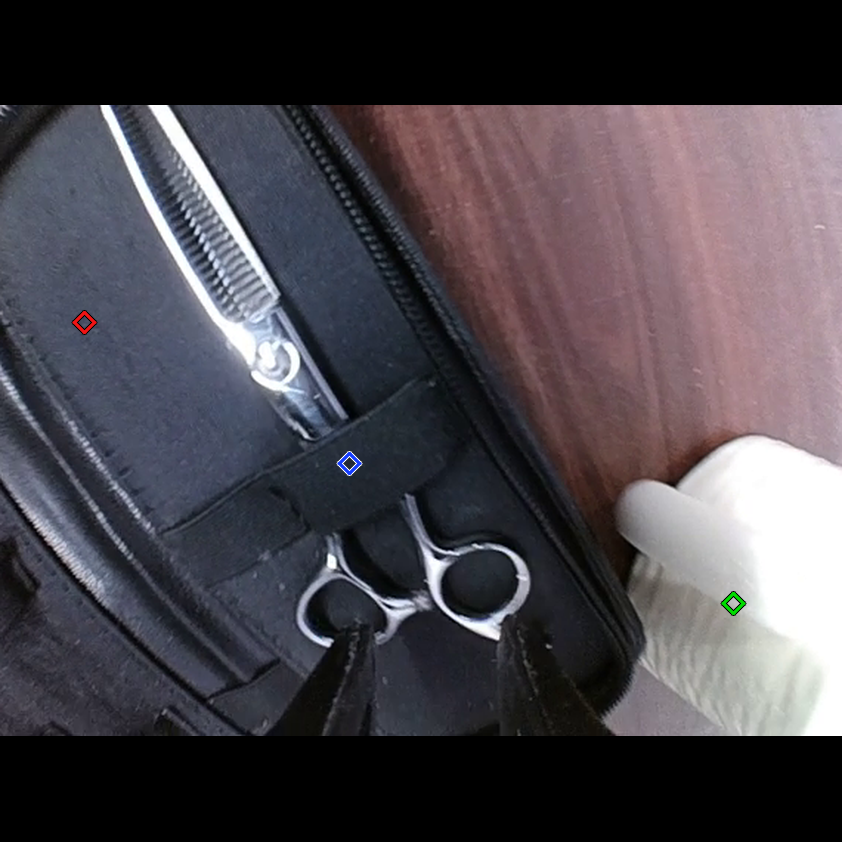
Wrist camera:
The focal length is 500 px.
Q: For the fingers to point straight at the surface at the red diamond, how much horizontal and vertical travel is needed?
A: left by 0.080 m and up by 0.060 m
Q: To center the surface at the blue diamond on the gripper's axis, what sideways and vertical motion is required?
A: left by 0.019 m and up by 0.027 m
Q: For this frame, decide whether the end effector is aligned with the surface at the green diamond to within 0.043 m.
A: no
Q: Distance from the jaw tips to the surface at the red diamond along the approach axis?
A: roughly 0.030 m
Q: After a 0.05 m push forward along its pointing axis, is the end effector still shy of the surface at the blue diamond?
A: no
